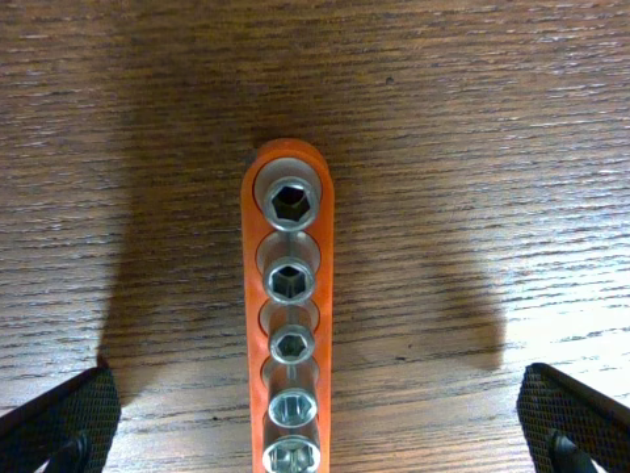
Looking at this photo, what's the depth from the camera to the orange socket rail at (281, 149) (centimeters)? I'd estimate 7cm.
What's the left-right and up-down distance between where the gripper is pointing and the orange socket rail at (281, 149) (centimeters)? That's 1cm left and 5cm up.
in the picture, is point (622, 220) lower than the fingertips No.
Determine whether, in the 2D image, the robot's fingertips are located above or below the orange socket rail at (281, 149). The robot's fingertips appear below the orange socket rail at (281, 149) in the 2D image.
